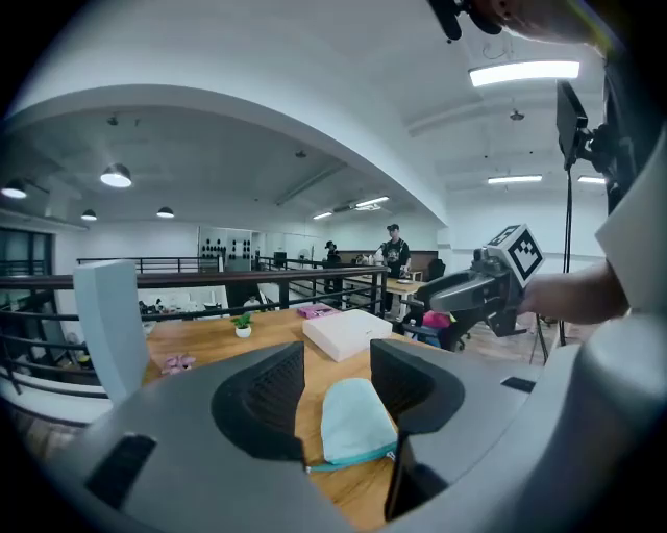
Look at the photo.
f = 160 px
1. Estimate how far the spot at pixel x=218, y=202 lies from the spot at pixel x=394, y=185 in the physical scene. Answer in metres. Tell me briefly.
It's about 5.7m.
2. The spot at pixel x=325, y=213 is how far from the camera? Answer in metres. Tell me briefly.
It's roughly 6.2m from the lens.
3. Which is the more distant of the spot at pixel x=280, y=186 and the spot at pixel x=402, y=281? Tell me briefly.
That's the spot at pixel x=280, y=186.
